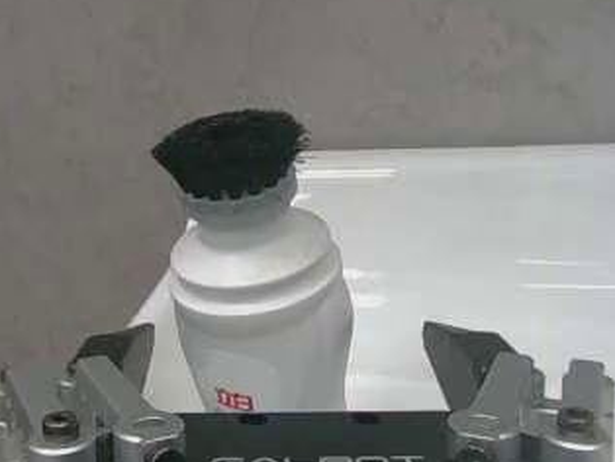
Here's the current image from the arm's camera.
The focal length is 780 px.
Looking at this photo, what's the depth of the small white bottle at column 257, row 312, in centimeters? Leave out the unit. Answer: 15.9
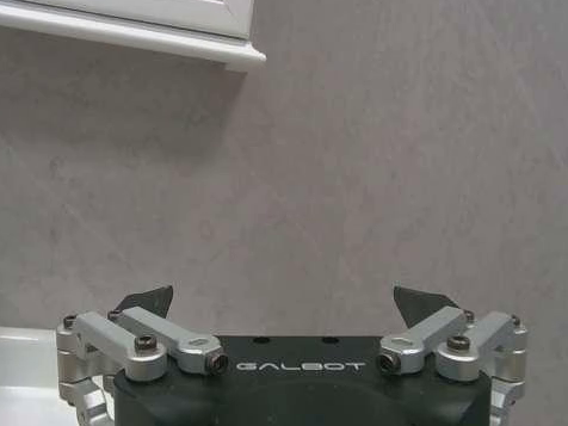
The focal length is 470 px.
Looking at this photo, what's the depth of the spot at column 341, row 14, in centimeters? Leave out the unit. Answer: 52.5
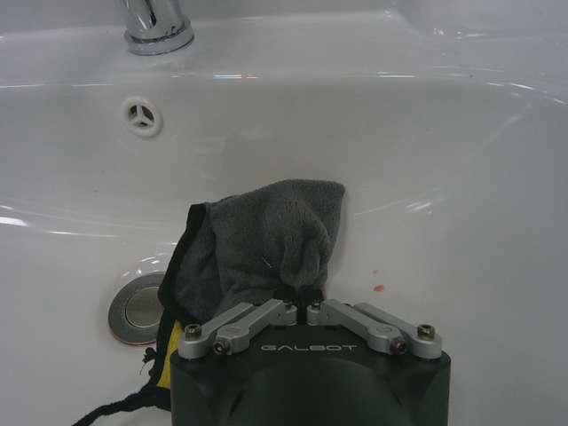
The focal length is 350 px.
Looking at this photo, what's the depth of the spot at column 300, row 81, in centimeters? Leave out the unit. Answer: 22.1
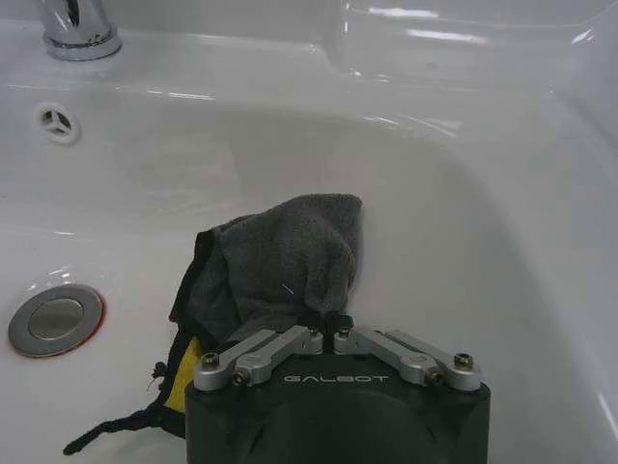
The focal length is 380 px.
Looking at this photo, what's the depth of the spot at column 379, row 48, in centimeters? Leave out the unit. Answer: 29.4
